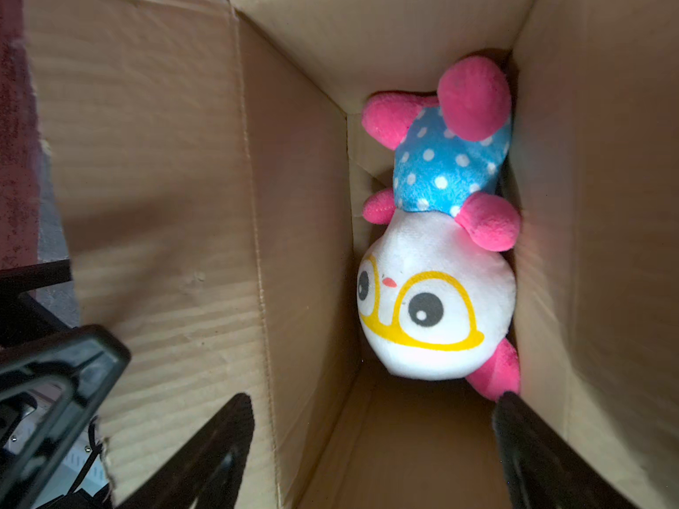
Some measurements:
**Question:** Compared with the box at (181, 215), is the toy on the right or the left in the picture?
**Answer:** Right.

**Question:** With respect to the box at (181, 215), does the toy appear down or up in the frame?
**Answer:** Down.

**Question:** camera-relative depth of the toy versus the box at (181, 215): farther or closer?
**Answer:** Farther.

